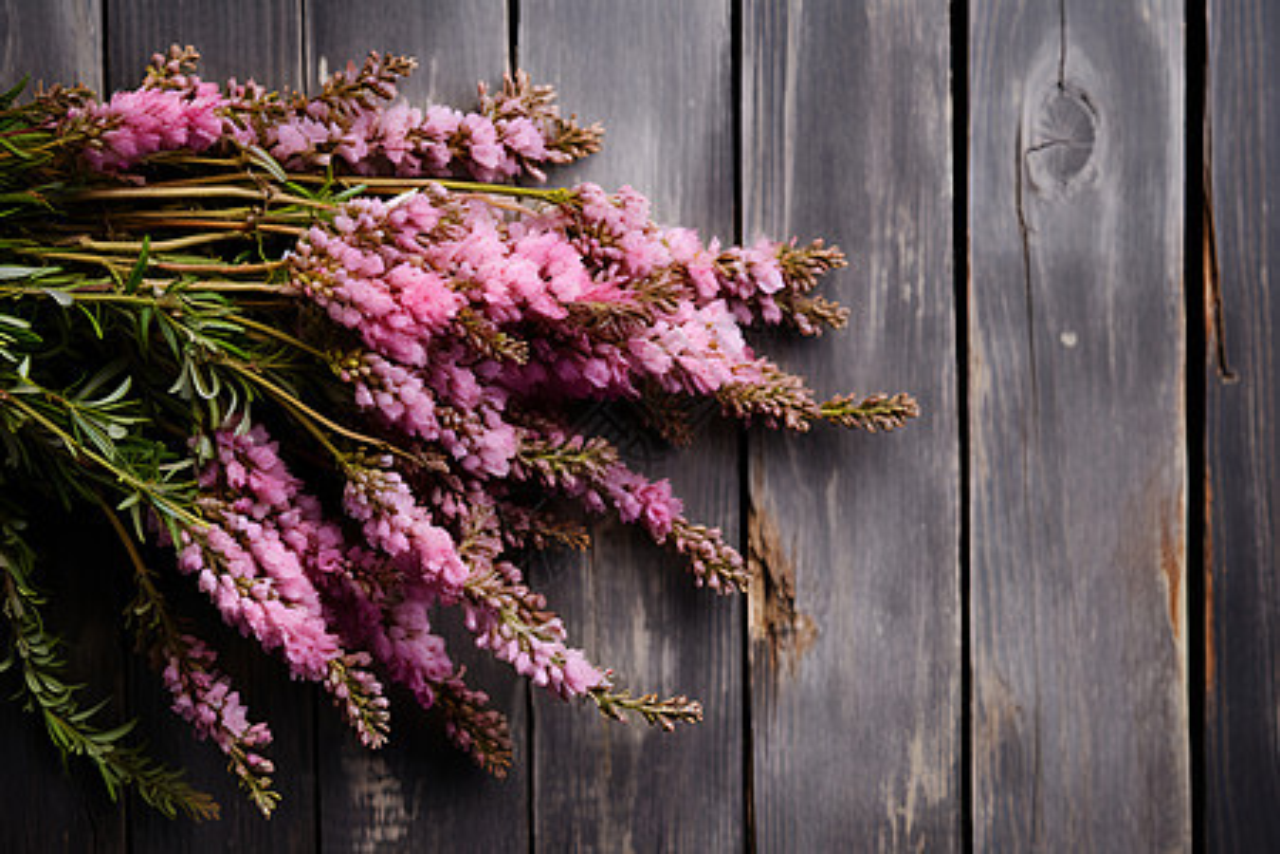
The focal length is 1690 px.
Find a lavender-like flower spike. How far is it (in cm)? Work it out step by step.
Location: (217, 715)
Edges: (169, 639), (274, 807)
Size in the image = √((274 − 169)² + (807 − 639)²) = 198 px
Physical size ≈ 8.2 cm
Distance = focal length × physical size / size in the image = 1690 × 8.2 / 198 = 70.0 cm
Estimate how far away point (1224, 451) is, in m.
0.808
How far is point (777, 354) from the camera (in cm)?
79.1
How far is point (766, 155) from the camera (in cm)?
78.6
